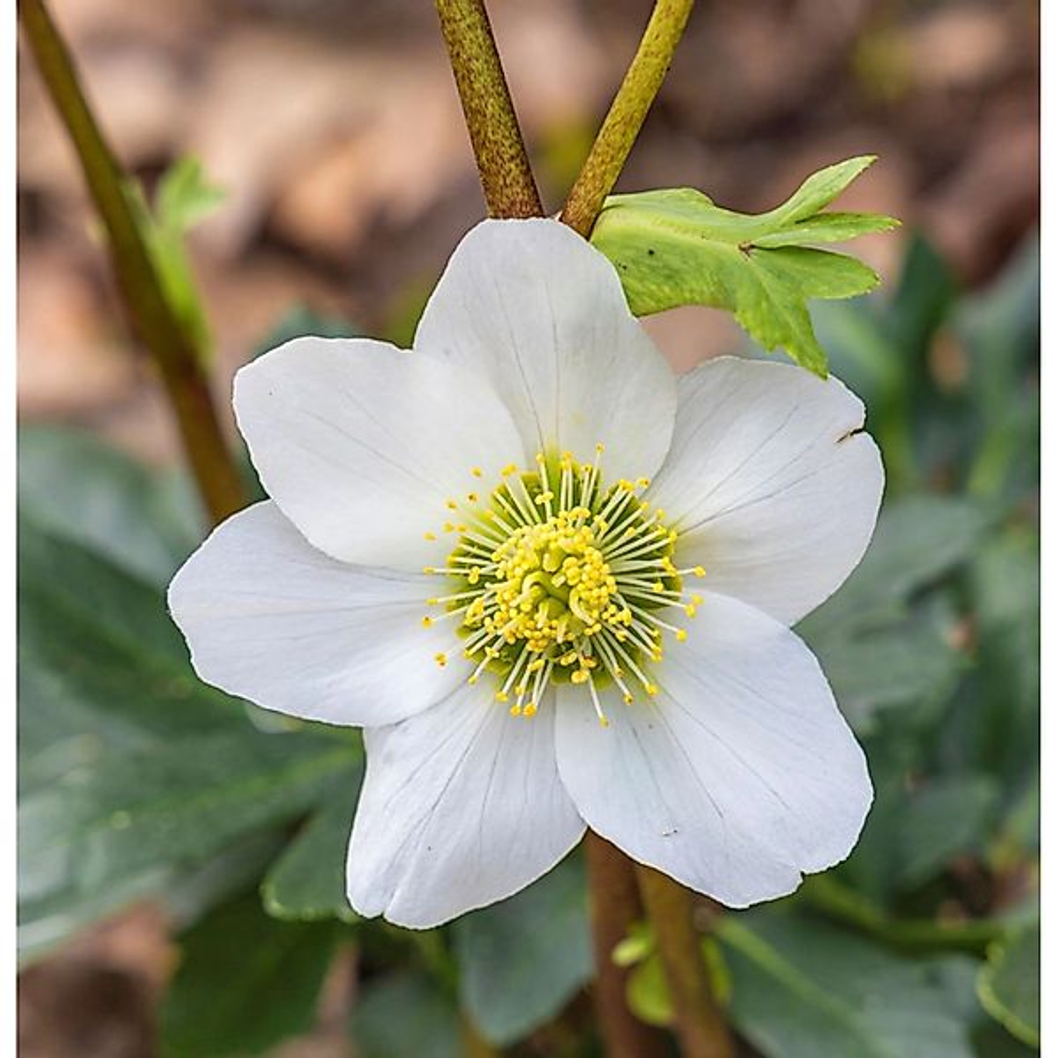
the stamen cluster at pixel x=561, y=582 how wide 2.7 cm.
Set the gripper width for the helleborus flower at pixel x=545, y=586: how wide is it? 7.5 cm.
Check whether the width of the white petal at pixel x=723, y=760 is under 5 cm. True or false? True.
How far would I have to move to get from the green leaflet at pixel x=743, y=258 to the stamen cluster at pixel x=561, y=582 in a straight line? 3.9 cm.
